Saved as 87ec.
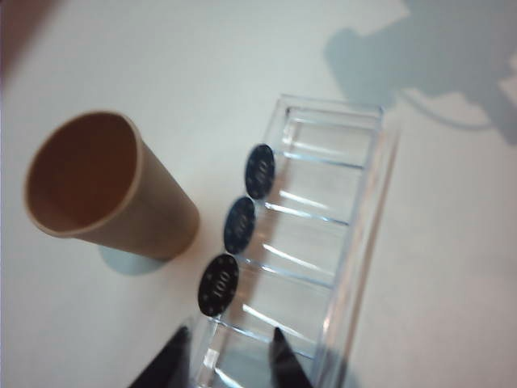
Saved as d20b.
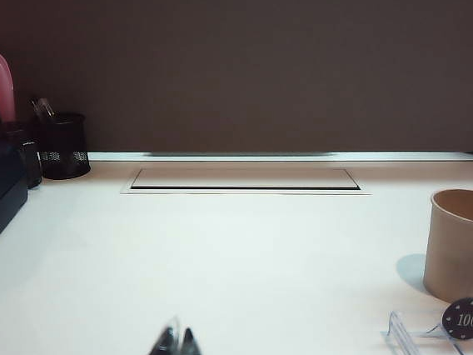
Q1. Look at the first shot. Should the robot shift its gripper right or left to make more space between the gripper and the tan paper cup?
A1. Right.

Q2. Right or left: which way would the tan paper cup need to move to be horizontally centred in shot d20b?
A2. Left.

